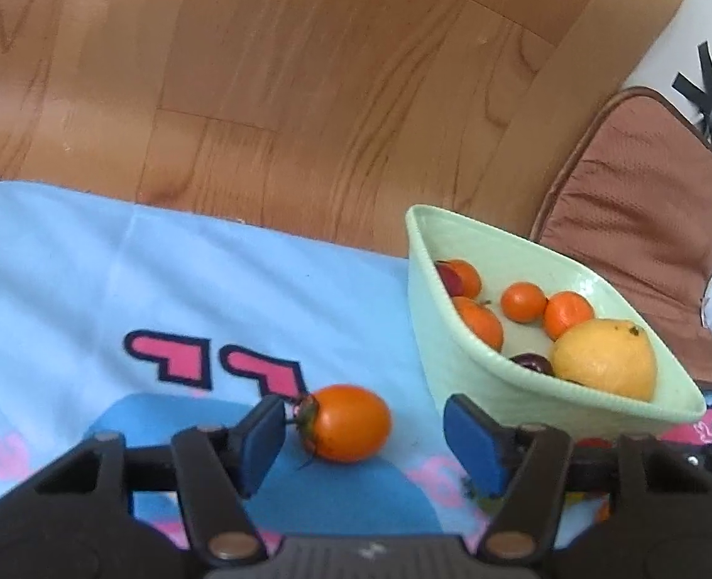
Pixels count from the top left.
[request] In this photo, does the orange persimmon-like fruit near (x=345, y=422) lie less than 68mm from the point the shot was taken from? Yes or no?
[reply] no
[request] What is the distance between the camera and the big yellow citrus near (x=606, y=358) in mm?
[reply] Depth: 218mm.
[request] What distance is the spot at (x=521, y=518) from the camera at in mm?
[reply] That's 67mm.
